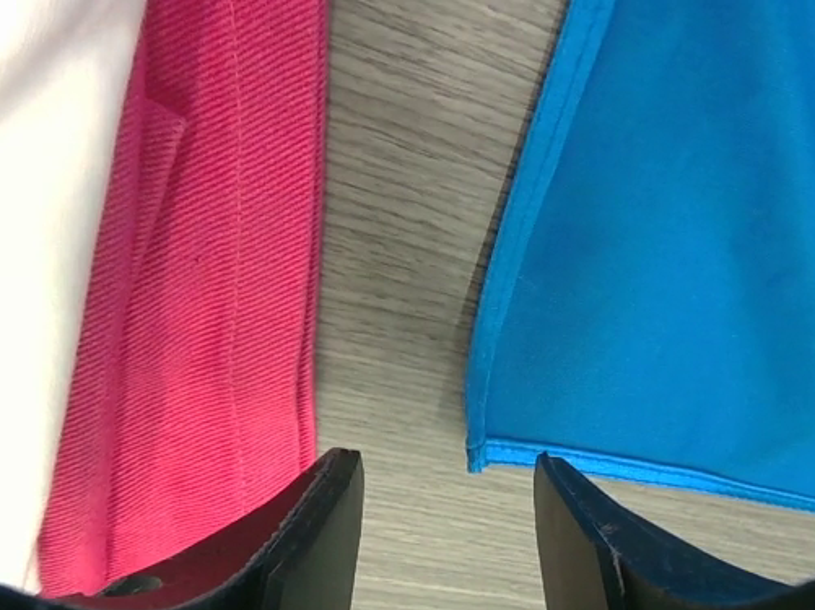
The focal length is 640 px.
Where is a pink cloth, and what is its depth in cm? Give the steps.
Location: (200, 293)
Opposite edges: (92, 280), (314, 322)
Size in pixels = √((314 - 92)² + (322 - 280)²) = 226 px
Actual size ≈ 4.8 cm
Distance = focal length × actual size / size in pixels = 640 × 4.8 / 226 = 13.6 cm
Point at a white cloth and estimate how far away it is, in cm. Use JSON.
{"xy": [4, 163], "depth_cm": 10.3}
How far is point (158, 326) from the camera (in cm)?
14.7
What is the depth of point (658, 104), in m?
0.14
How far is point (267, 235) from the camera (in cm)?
14.0
